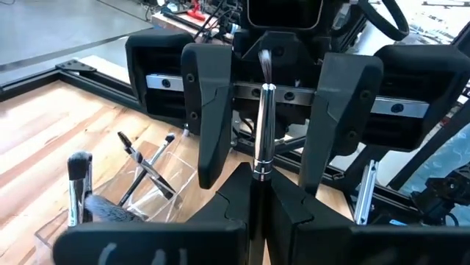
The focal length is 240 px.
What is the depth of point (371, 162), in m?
0.538
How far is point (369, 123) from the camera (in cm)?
15.2
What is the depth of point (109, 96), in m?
0.541
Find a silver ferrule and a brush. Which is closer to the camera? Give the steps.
Silver ferrule: at (266, 110), depth ≈ 8.5 cm
Brush: at (106, 210), depth ≈ 19.4 cm
Comparison: 8.5 < 19.4
Closer: silver ferrule
